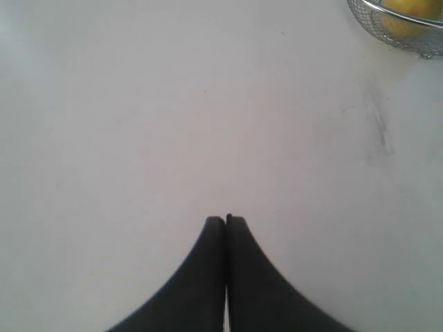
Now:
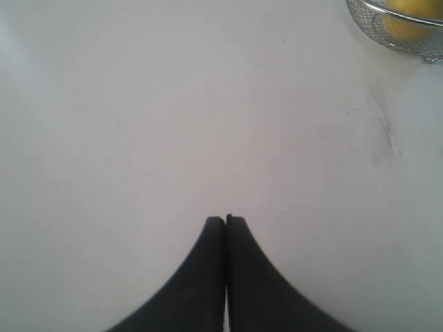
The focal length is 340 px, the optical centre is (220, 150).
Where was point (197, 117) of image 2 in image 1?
[197, 115]
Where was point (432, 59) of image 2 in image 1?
[429, 55]
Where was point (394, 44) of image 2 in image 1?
[392, 39]
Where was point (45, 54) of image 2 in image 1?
[44, 47]
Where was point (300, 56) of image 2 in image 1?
[299, 50]
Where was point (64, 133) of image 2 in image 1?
[67, 131]
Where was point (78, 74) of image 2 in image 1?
[78, 69]
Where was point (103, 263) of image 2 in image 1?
[110, 261]
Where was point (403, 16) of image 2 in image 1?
[401, 16]
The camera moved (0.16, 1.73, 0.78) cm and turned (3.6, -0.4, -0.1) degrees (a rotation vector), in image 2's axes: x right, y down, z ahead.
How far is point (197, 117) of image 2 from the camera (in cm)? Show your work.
Same point in image 1: (197, 115)
Lens distortion: small
Without the rotation = (197, 115) rotated by (-3.6, 0.4, 0.1) degrees = (200, 136)
Disparity in y = 136 − 117 = 19 px
Pixels from centre = 136 − 150 = -14 px
Depth = (focal length × move down − pixels from centre × move ahead) / disparity = (340 × 1.73 − (-14) × 0.78) / 19 = (588.2 − (-10.92)) / 19 = 599.12 / 19 = 31.5 cm
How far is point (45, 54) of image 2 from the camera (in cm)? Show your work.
Same point in image 1: (44, 47)
Lens distortion: small
Without the rotation = (44, 47) rotated by (-3.6, 0.4, 0.1) degrees = (50, 70)
Disparity in y = 70 − 54 = 16 px
Pixels from centre = 70 − 150 = -80 px
Depth = (focal length × move down − pixels from centre × move ahead) / disparity = (340 × 1.73 − (-80) × 0.78) / 16 = (588.2 − (-62.4)) / 16 = 650.6 / 16 = 40.7 cm
